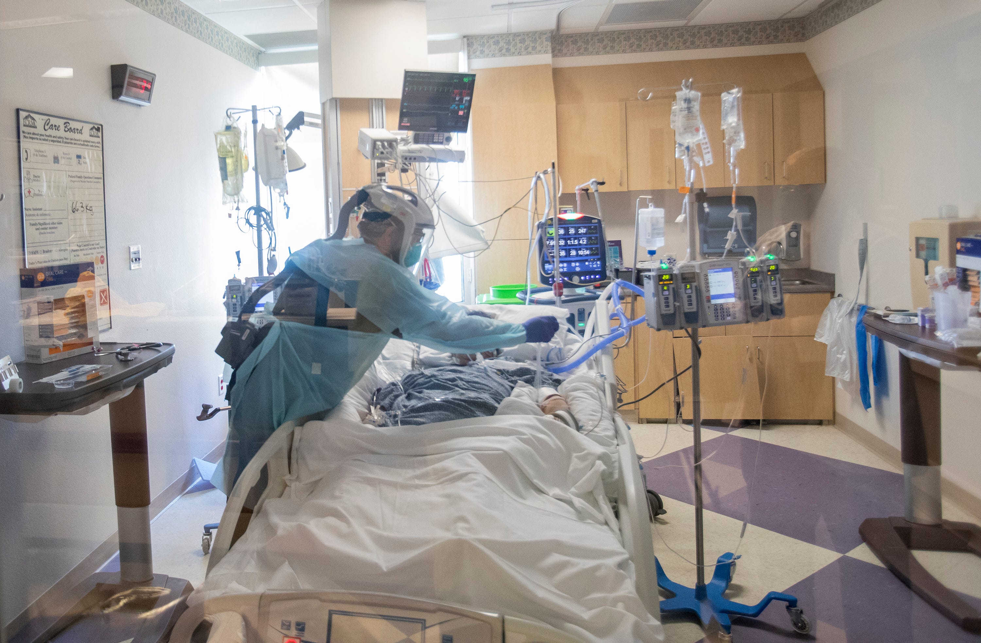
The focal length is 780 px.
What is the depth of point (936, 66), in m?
2.335
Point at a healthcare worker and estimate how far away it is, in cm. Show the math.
Location: (350, 320)
Endpoints: (215, 481), (433, 228)
Span in pixels = √((433 - 215)² + (481 - 228)²) = 334 px
Real span ≈ 113.5 cm
Depth = focal length × real span / span in pixels = 780 × 113.5 / 334 = 265.1 cm
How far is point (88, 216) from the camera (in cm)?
238.8
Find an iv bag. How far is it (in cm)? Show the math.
Location: (231, 162)
Endpoints: (228, 119), (233, 202)
Span in pixels = √((233 - 228)² + (202 - 119)²) = 83 px
Real span ≈ 29.4 cm
Depth = focal length × real span / span in pixels = 780 × 29.4 / 83 = 276.3 cm
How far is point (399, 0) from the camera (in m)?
2.897
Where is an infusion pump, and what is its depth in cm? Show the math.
Location: (713, 293)
Endpoints: (645, 299), (782, 288)
Span in pixels = √((782 - 645)² + (299 - 288)²) = 137 px
Real span ≈ 47.7 cm
Depth = focal length × real span / span in pixels = 780 × 47.7 / 137 = 271.6 cm
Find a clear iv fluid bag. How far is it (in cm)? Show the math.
Location: (733, 122)
Endpoints: (732, 89), (734, 163)
Span in pixels = √((734 - 732)² + (163 - 89)²) = 74 px
Real span ≈ 26.1 cm
Depth = focal length × real span / span in pixels = 780 × 26.1 / 74 = 275.1 cm
